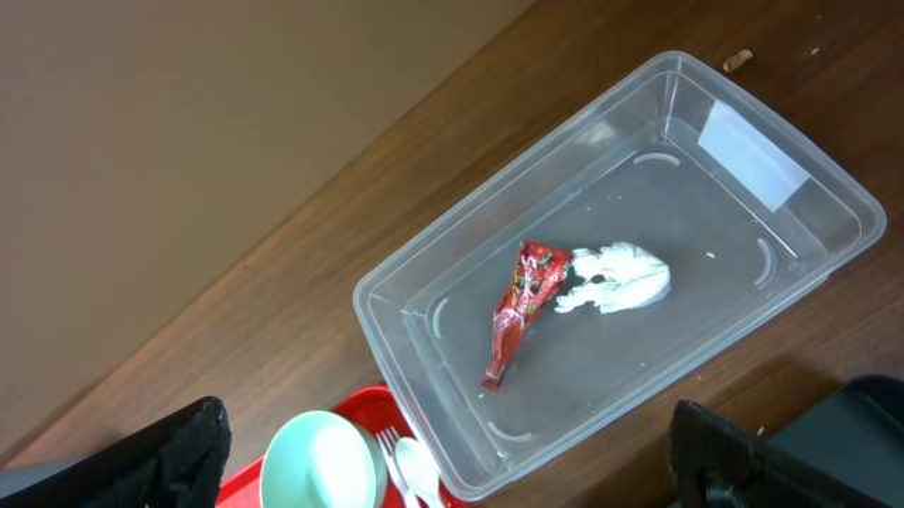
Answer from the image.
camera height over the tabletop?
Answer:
16.4 in
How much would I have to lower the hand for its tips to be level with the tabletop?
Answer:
12.7 in
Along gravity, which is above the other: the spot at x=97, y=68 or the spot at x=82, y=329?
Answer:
the spot at x=97, y=68
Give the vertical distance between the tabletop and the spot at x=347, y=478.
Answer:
0.8 in
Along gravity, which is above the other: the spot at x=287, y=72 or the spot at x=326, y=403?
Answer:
the spot at x=287, y=72
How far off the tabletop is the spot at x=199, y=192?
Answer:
4.3 in
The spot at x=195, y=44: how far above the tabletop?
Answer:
8.4 in
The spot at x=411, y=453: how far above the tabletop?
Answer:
0.7 in
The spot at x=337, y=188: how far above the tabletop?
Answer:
0.0 in
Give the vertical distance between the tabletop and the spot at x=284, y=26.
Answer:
7.0 in
